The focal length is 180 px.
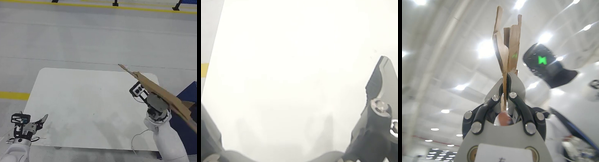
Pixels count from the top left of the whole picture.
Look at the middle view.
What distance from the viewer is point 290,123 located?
0.28 metres

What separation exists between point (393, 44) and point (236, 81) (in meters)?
0.28

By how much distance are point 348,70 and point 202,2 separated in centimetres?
157.8

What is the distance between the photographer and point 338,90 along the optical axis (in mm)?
293

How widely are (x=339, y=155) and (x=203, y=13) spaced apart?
162.2cm

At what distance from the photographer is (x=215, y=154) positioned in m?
0.07

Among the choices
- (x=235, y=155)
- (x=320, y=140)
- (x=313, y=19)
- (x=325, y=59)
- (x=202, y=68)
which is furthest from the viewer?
(x=202, y=68)

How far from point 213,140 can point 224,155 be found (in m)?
0.01

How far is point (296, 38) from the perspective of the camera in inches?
13.51

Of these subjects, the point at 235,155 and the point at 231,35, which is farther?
the point at 231,35

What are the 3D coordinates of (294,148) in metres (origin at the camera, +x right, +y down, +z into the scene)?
(-0.007, 0.092, 0.266)

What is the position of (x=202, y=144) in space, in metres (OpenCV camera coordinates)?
(-0.037, 0.024, 0.071)

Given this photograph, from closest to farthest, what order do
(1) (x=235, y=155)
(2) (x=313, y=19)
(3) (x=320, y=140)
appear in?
(1) (x=235, y=155) < (3) (x=320, y=140) < (2) (x=313, y=19)

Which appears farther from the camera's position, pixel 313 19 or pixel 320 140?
pixel 313 19

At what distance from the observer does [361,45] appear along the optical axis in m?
0.32

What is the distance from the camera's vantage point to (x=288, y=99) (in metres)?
0.29

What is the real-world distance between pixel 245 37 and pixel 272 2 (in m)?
0.11

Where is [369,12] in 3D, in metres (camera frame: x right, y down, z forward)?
(0.138, -0.134, 0.352)

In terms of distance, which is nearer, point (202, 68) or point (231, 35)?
point (231, 35)

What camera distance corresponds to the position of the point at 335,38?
13.18 inches

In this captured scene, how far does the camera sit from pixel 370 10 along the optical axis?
354 mm

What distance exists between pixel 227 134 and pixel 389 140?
255 millimetres

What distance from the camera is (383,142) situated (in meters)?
0.08
